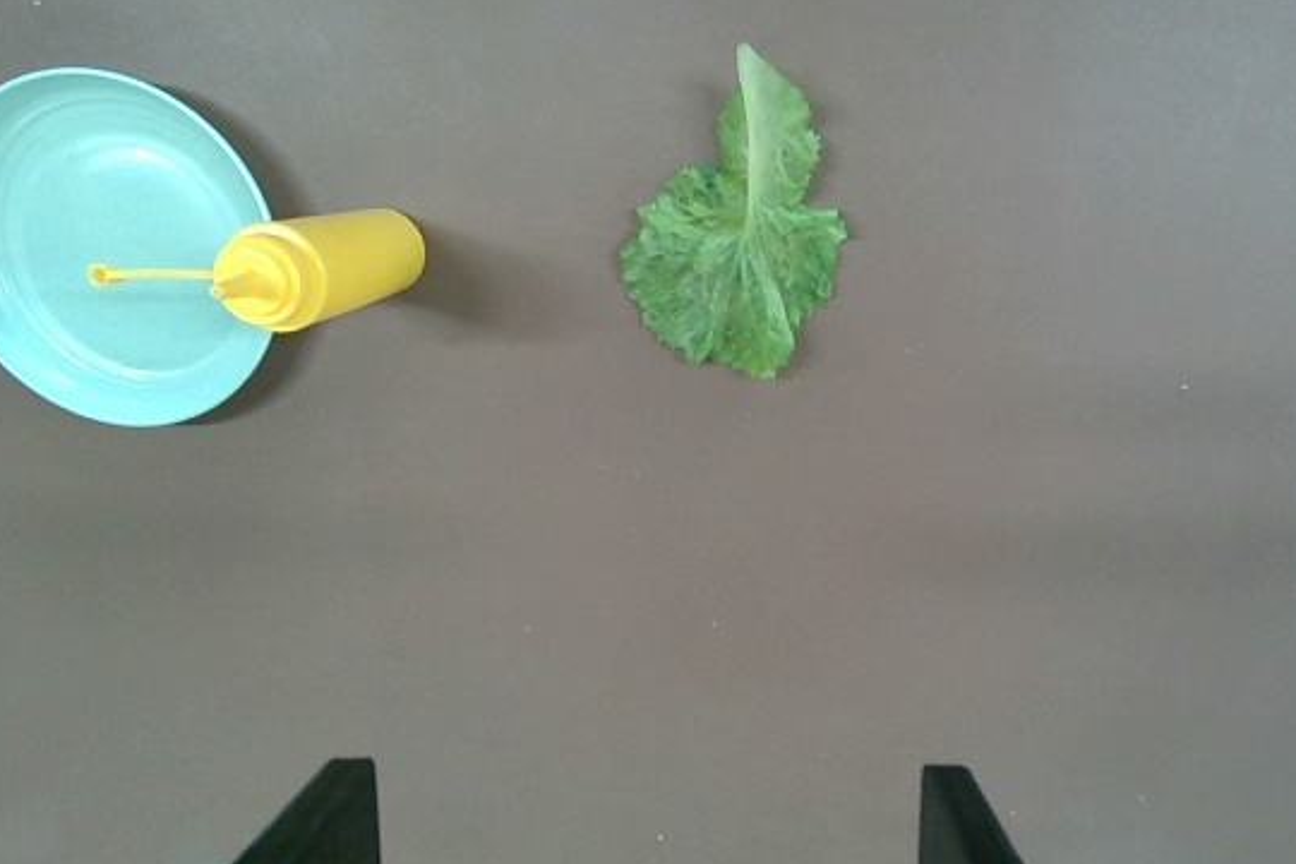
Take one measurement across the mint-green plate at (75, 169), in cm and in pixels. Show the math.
Actual size ≈ 19.7 cm
Opposite edges: (108, 73), (108, 421)
Size in the image = 421 − 73 = 348 px
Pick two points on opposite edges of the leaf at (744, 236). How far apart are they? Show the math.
Actual size ≈ 14.0 cm
Opposite edges: (677, 347), (810, 129)
Size in the image = √((810 − 677)² + (347 − 129)²) = 255 px
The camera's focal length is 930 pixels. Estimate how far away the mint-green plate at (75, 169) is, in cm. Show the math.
Depth = focal length × actual size ÷ size in the image = 930 × 19.7 ÷ 348 = 52.6 cm
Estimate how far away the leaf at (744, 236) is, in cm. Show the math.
Depth = focal length × actual size ÷ size in the image = 930 × 14.0 ÷ 255 = 51.1 cm
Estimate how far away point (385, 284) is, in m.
0.48
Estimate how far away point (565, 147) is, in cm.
51.5
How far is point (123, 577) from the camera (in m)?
0.61
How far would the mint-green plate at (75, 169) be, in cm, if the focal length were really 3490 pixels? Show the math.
Depth = focal length × actual size ÷ size in the image = 3490 × 19.7 ÷ 348 = 197.6 cm
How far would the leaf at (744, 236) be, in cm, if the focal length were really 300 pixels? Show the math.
Depth = focal length × actual size ÷ size in the image = 300 × 14.0 ÷ 255 = 16.5 cm
